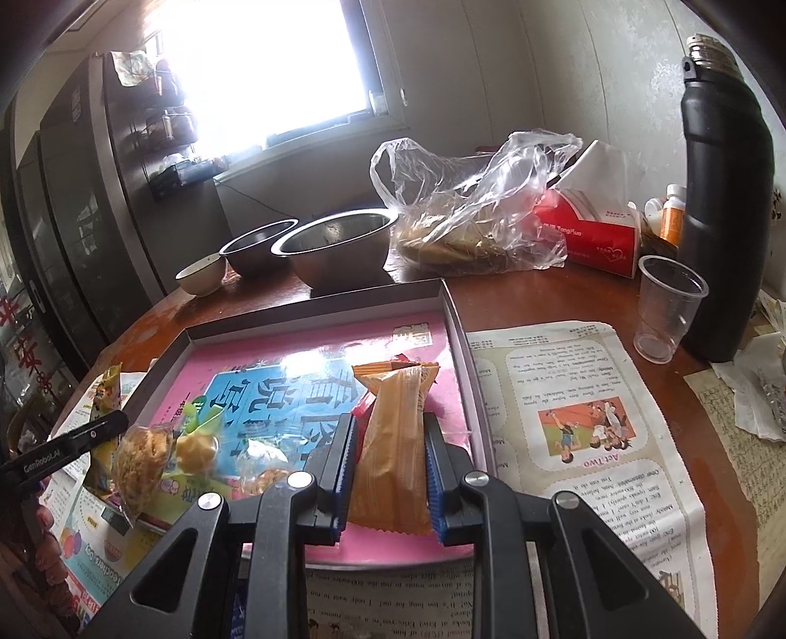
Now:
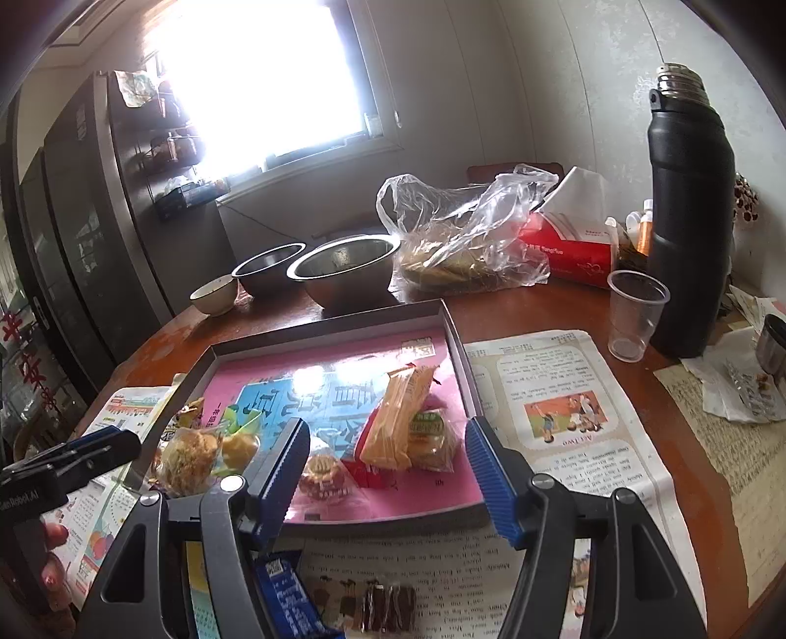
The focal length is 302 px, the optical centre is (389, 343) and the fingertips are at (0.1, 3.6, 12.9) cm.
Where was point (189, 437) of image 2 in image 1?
[137, 437]
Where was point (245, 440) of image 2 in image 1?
[201, 442]
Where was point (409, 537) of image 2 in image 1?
[386, 577]
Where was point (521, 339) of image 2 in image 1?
[534, 330]
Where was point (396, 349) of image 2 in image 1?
[386, 336]
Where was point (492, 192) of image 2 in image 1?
[505, 154]
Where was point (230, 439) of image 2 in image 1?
[185, 439]
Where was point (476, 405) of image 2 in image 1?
[479, 409]
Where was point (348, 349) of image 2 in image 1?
[332, 334]
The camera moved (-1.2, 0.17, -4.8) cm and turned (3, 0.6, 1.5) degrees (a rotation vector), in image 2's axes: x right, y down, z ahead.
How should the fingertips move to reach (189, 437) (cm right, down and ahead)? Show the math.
In image 1: (137, 437)
Lens distortion: too large to triangulate
Depth ≈ 18.1 cm
Right of the camera ≈ -14.9 cm
Down from the camera ≈ 7.0 cm
Offset = (right, down, depth) - fingertips = (-14.9, 7.0, 18.1) - (0.1, 3.6, 12.9) = (-15.0, 3.4, 5.2) cm
If I closed now, would that point be between the fingertips? no
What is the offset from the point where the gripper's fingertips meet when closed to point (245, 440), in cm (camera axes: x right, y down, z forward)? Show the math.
In image 1: (201, 442)
Lens distortion: too large to triangulate
Depth ≈ 20.1 cm
Right of the camera ≈ -10.9 cm
Down from the camera ≈ 7.3 cm
Offset = (right, down, depth) - fingertips = (-10.9, 7.3, 20.1) - (0.1, 3.6, 12.9) = (-11.0, 3.7, 7.2) cm
If I closed now, would that point be between the fingertips? no
